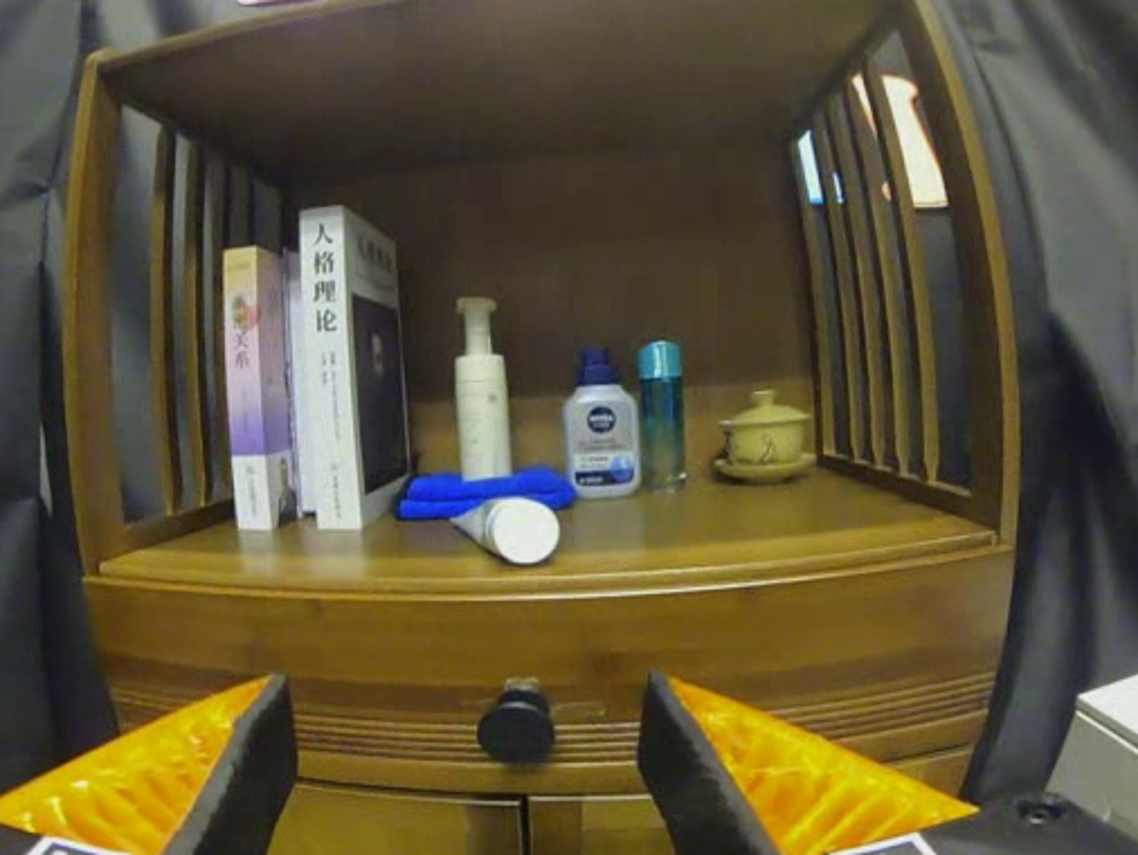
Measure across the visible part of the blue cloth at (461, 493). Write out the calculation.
Physical span ≈ 13.4 cm
Opposite edges: (400, 498), (573, 486)
Span in the image = √((573 − 400)² + (498 − 486)²) = 173 px
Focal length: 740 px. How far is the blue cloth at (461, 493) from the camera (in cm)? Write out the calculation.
Depth = focal length × physical span / span in the image = 740 × 13.4 / 173 = 57.3 cm
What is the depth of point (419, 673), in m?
0.37
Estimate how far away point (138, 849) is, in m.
0.07
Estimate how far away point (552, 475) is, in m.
0.57
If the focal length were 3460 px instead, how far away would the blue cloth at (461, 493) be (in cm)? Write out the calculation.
Depth = focal length × physical span / span in the image = 3460 × 13.4 / 173 = 268.0 cm
